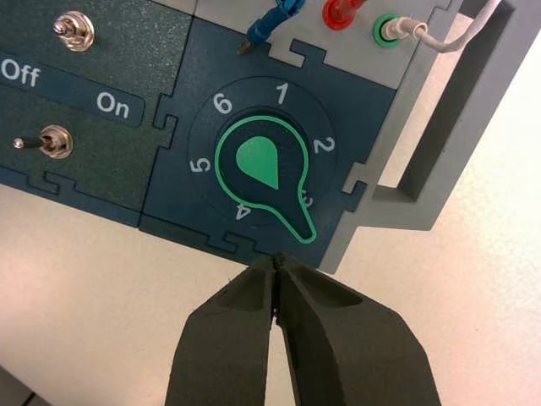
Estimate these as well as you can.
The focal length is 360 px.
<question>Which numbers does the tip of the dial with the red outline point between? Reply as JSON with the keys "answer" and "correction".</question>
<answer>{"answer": "3 and 4", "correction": "The outline on the dial is green, not red."}</answer>
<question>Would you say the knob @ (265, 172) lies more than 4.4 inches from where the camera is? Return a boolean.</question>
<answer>true</answer>
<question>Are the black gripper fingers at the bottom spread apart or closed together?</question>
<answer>The gripper fingers are closed together.</answer>
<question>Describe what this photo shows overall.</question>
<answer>A dark control panel with metal toggle switches and a numbered dial sits on a pale surface, next to a grey frame. Red, blue and white plugs or connectors are visible near the top, and a black gripper reaches in from the bottom edge.</answer>
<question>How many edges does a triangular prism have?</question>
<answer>A triangular prism has nine edges.</answer>
